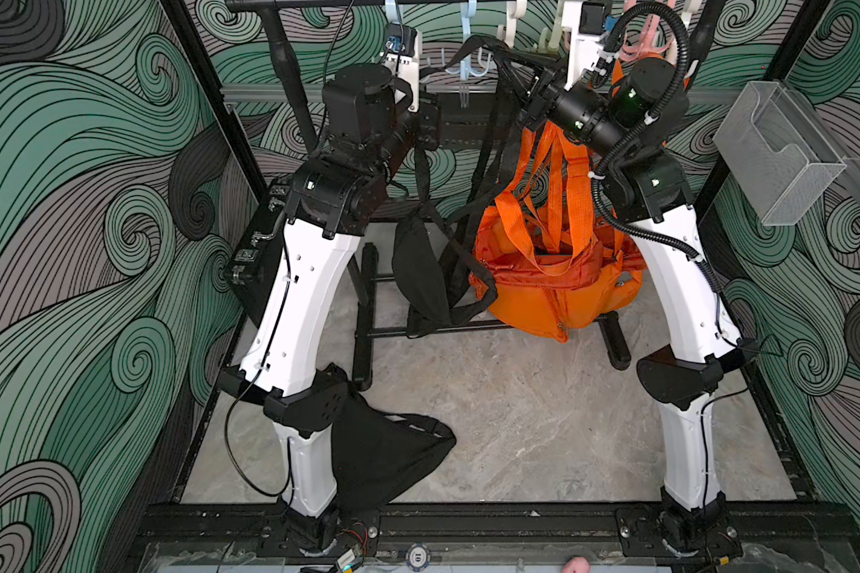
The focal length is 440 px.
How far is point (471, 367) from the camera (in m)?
0.960
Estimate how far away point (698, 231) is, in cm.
50.2
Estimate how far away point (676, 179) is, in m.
0.497
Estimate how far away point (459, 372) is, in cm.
96.0
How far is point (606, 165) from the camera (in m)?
0.499
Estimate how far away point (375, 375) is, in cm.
94.7
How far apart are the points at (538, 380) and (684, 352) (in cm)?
45.5
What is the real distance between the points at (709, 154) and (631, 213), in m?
0.775
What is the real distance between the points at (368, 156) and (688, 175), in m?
1.011
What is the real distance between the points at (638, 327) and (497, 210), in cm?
49.8
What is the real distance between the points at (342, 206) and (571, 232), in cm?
37.6
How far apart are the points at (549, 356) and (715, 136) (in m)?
0.629
